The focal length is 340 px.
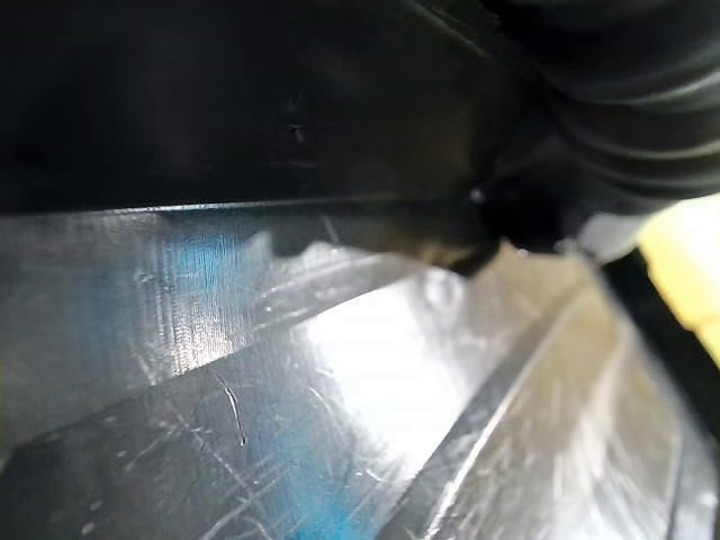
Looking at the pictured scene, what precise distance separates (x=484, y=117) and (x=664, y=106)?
45 millimetres

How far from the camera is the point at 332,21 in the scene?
0.209 feet

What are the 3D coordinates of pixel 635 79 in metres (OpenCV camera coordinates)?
(0.058, -0.045, 0.075)

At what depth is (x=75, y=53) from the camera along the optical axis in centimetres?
6.9

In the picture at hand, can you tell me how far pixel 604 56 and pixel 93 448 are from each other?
0.436 feet

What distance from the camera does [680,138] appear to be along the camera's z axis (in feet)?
0.268

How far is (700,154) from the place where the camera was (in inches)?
3.28

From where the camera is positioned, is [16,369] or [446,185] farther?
[446,185]

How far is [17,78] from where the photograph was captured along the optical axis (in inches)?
2.80

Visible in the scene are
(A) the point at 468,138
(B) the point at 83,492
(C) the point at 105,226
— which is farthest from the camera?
(A) the point at 468,138

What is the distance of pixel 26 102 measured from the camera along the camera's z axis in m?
0.077

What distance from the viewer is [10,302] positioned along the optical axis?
67 millimetres

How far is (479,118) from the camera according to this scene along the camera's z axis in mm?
108

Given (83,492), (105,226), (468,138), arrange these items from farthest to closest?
(468,138), (105,226), (83,492)

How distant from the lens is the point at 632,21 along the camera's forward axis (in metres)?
0.076

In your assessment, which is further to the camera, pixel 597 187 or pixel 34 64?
pixel 597 187

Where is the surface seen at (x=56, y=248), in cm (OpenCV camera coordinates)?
(-8.0, -0.8, 8.6)

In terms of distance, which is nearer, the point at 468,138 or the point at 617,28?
the point at 617,28

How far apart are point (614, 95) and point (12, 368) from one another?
13.0 cm

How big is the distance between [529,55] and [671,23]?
0.078 metres

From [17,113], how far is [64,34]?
0.028 metres

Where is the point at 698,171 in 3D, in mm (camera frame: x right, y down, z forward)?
(79, -27, 82)
